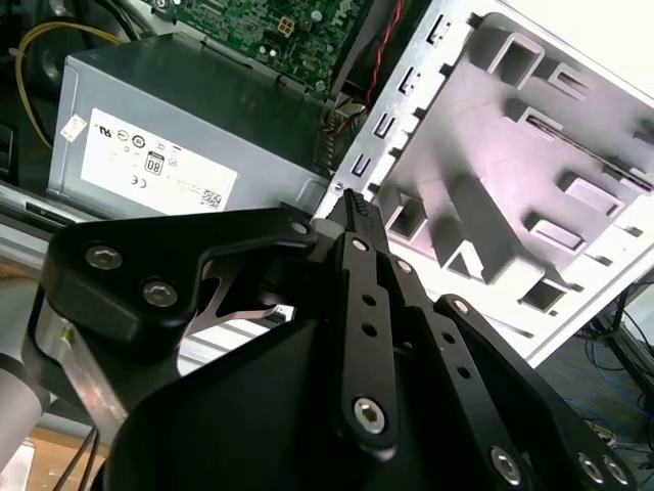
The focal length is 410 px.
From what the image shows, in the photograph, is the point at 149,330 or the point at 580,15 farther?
the point at 580,15

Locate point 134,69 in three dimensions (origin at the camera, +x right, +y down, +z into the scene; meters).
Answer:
(-0.101, -0.092, 0.212)

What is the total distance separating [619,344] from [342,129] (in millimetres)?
1197

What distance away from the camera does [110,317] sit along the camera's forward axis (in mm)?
69

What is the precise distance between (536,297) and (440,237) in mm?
123

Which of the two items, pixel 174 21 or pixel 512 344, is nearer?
pixel 174 21

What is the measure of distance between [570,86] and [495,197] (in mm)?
111

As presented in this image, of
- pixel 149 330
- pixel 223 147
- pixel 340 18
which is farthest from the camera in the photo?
pixel 340 18

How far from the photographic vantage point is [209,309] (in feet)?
0.317

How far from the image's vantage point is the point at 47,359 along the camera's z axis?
0.269 feet

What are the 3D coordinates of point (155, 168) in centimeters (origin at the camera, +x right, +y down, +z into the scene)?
(-9.1, -4.0, 21.6)

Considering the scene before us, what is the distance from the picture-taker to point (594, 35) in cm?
31.0

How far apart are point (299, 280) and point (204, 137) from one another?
0.415 ft

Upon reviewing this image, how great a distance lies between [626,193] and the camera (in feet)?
1.216

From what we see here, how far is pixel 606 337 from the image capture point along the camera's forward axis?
110.7 cm

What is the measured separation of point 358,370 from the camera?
71 millimetres

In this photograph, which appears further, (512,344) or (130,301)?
(512,344)

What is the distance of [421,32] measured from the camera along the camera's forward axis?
0.163m

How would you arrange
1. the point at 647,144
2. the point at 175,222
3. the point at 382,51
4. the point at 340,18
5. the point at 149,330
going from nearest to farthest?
the point at 149,330 < the point at 175,222 < the point at 382,51 < the point at 340,18 < the point at 647,144

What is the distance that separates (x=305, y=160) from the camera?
0.222m

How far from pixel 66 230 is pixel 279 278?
5.1 centimetres

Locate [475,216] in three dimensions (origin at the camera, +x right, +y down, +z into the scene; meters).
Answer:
(0.122, -0.022, 0.330)
